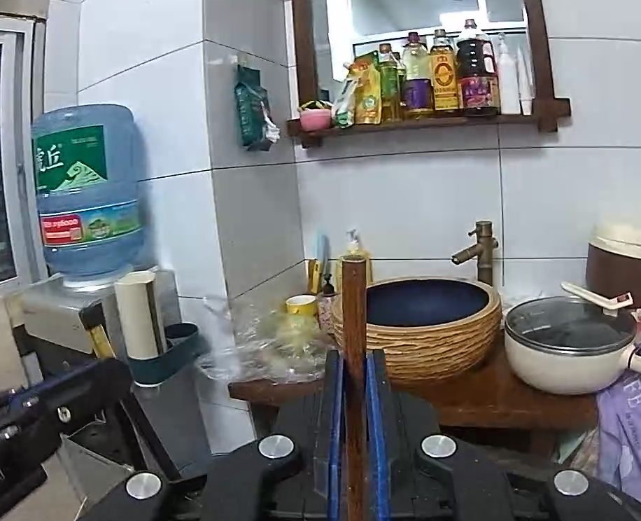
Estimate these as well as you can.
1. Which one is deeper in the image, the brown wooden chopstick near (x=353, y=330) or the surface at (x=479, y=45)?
The surface at (x=479, y=45)
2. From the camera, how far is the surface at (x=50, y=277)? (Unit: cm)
104.9 cm
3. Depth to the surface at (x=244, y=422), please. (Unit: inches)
42.0 in
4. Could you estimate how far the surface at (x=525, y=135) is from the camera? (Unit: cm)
100.9 cm
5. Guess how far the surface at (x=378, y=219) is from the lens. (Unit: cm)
122.4 cm
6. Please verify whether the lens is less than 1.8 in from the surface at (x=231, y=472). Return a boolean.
False
